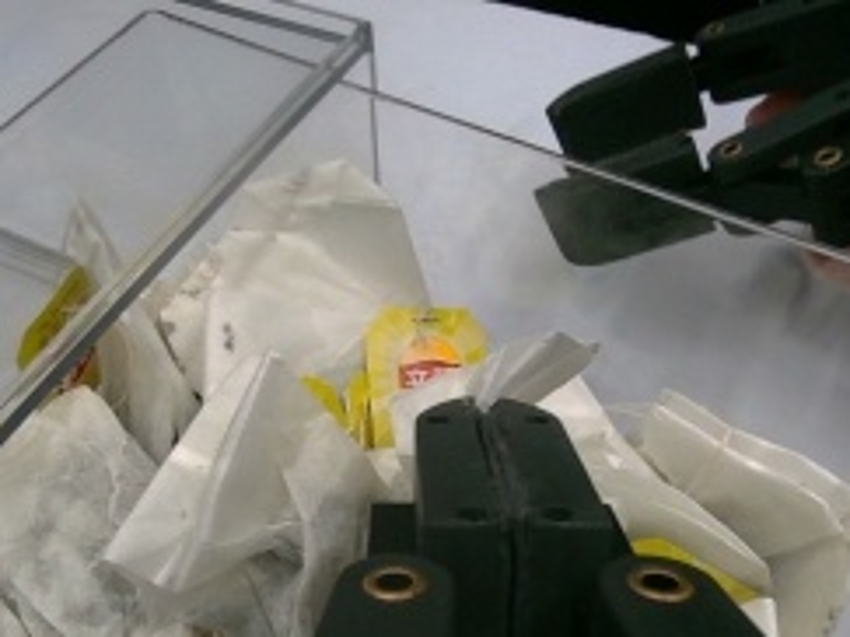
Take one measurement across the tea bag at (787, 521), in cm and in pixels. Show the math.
True span ≈ 4.0 cm
Edge pixels: (709, 410), (844, 601)
Span in pixels = sqrt((844 - 709)^2 + (601 - 410)^2) = 234 px
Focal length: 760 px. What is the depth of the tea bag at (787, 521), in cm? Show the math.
Depth = focal length * true span / span in pixels = 760 * 4.0 / 234 = 13.0 cm
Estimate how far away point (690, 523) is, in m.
0.139
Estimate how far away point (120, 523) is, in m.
0.128
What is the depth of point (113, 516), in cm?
12.9
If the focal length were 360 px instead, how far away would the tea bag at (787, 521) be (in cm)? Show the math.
Depth = focal length * true span / span in pixels = 360 * 4.0 / 234 = 6.2 cm
